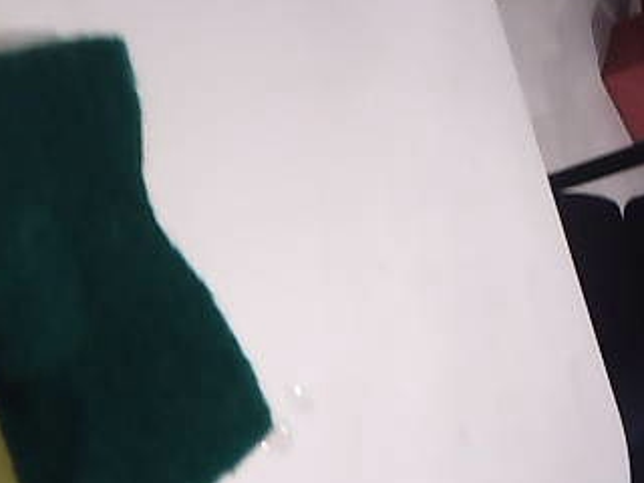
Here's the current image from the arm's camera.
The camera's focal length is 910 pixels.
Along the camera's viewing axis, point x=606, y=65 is 266.9 cm out.
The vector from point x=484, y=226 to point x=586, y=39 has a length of 234.6 cm.
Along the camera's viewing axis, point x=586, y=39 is 258.5 cm out.
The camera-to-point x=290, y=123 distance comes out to 30.2 cm.
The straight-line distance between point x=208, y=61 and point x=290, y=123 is 3.9 cm.
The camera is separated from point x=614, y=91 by 264.7 cm.
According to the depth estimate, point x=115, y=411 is 18.5 cm from the camera.
